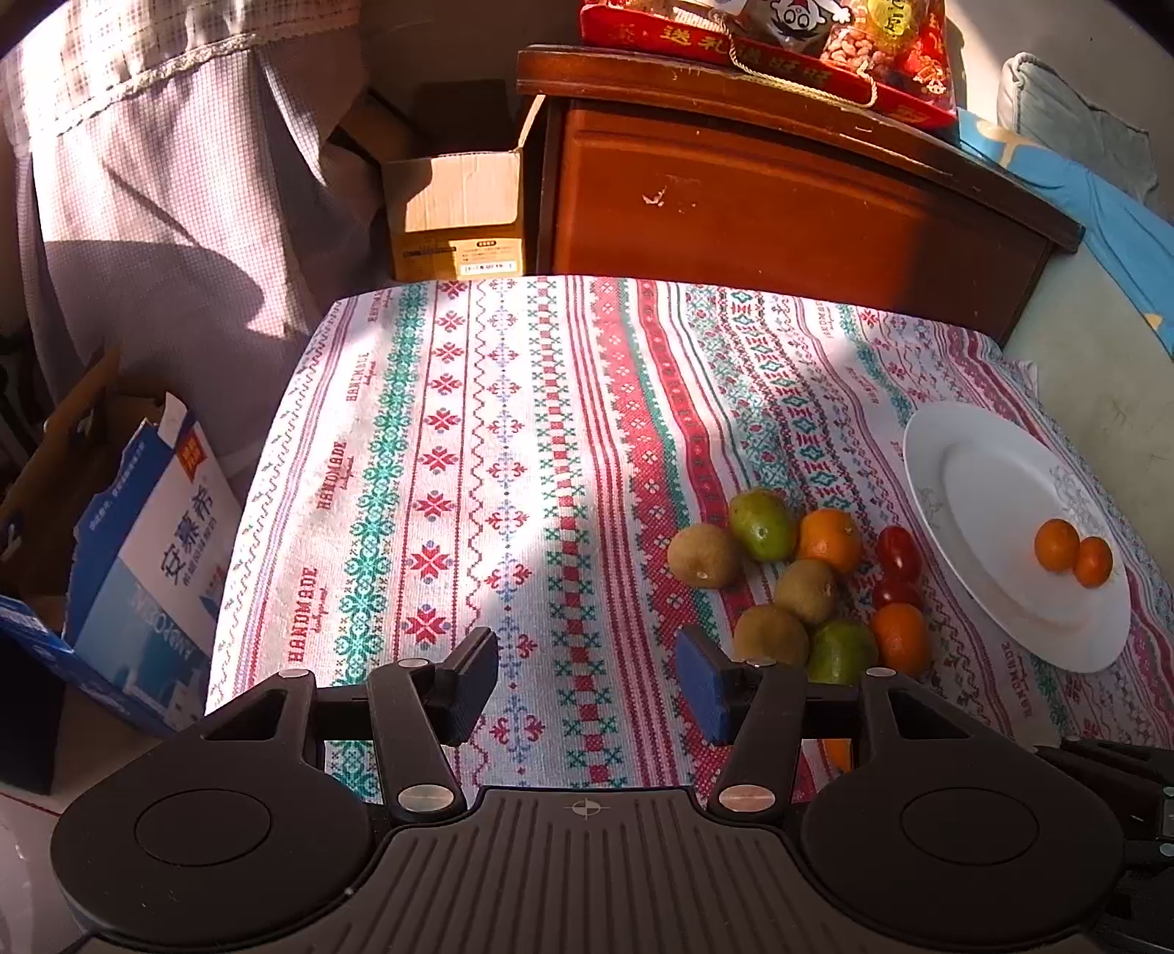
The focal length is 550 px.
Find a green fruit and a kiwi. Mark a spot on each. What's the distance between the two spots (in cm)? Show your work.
Green fruit: at (764, 525), depth ≈ 22.1 cm
Kiwi: at (805, 591), depth ≈ 19.8 cm
Gap in the image plane ≈ 2.7 cm
Depth gap = 22.1 − 19.8 = 2.3 cm
Distance = √(gap in the image plane² + depth gap²) = √(2.7² + 2.3²) = 3.5 cm
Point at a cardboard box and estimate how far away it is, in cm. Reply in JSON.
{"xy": [454, 210], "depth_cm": 42.7}
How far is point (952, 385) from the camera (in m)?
0.356
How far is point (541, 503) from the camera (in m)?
0.236
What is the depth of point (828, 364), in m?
0.339
